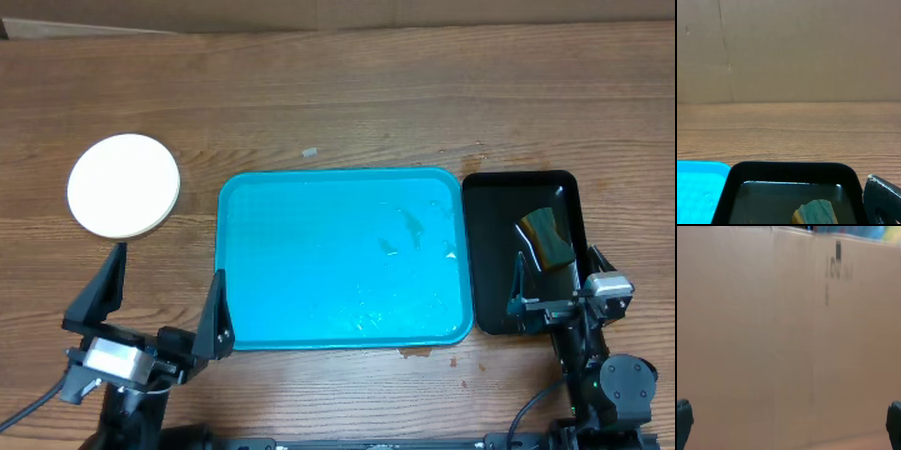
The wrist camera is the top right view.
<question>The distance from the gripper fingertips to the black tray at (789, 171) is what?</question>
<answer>about 241 millimetres</answer>
